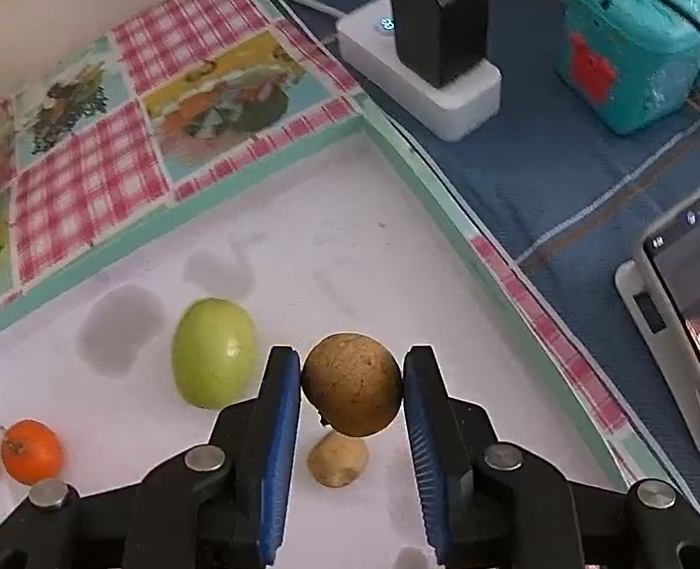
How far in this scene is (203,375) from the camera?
21.0 cm

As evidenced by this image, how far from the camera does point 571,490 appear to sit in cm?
7.0

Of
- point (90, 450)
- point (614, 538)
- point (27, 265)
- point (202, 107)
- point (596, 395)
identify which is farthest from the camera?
point (202, 107)

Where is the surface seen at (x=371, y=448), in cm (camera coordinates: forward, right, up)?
(21.9, 1.0, -7.3)

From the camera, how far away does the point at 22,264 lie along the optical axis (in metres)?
0.291

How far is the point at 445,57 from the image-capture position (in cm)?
24.7

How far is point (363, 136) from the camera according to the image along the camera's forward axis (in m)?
0.268

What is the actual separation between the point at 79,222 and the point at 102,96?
0.134m

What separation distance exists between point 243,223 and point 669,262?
21.4 cm

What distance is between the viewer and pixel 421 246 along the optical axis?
0.254m

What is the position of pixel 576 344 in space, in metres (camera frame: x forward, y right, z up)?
(0.225, 0.107, -0.030)

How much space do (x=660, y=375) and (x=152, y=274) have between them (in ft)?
0.885

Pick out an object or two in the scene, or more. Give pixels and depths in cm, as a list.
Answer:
- smaller brown fruit (338, 460): 19.9 cm

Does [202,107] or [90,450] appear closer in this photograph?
[90,450]

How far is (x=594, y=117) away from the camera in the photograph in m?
0.277

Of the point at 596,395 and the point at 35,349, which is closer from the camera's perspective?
the point at 596,395

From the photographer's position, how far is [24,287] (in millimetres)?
282

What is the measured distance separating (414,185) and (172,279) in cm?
13.8
